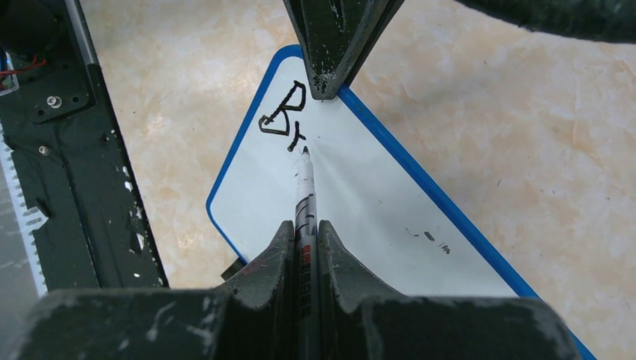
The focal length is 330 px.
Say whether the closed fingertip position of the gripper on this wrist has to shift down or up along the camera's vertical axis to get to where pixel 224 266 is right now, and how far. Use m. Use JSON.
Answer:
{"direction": "down", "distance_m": 0.068}

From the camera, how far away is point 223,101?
351 mm

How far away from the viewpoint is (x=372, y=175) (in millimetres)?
175

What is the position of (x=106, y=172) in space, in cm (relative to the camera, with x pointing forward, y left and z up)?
(34.9, 23.0, 1.0)

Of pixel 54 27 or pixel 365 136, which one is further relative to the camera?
pixel 54 27

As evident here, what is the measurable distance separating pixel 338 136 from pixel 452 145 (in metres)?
0.208

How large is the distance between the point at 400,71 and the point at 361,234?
21.9 centimetres

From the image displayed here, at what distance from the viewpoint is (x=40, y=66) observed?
0.353m

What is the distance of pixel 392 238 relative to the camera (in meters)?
0.186

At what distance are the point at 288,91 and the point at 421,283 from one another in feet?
0.441

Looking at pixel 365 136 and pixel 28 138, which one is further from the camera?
pixel 28 138

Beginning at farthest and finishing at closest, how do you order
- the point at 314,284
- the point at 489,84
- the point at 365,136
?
the point at 489,84, the point at 365,136, the point at 314,284

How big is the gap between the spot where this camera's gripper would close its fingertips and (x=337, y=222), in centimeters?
6.1

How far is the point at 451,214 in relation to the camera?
6.11 inches

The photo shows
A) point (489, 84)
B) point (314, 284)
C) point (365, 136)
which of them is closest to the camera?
point (314, 284)

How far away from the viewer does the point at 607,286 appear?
32.2 cm

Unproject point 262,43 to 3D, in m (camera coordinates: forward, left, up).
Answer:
(0.354, 0.062, 0.152)

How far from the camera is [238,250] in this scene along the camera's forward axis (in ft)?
1.005

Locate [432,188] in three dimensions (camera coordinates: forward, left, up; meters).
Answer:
(0.156, -0.055, -0.003)

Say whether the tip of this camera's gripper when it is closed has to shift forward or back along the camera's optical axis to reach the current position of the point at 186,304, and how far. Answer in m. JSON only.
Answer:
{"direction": "back", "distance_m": 0.115}

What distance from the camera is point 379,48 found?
0.350 m

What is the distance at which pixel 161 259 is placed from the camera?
341 mm

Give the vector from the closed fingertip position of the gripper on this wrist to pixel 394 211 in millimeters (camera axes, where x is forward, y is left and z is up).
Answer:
(27, -45, 4)

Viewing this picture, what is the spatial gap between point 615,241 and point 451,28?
0.277 meters

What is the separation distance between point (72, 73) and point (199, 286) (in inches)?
10.63

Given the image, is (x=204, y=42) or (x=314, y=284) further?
(x=204, y=42)

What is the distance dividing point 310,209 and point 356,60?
0.074 metres
